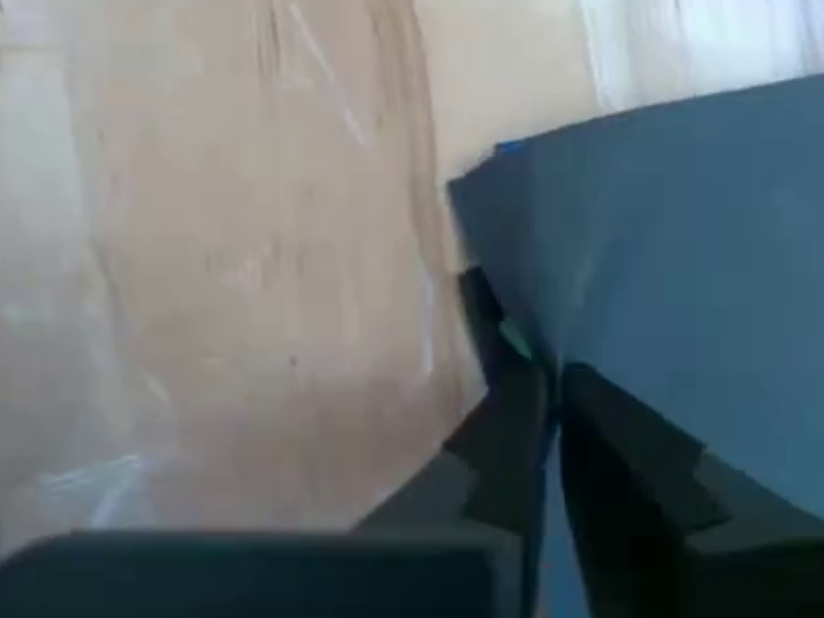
How far left or right should I steer the arm to line up with the askew dark grey sheet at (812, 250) (m)? Tell me briefly.

Close to 0.066 m right.

What is the remaining forward travel for the fingers to reach the askew dark grey sheet (m)? Tell me briefly.

Approx. 0.057 m.

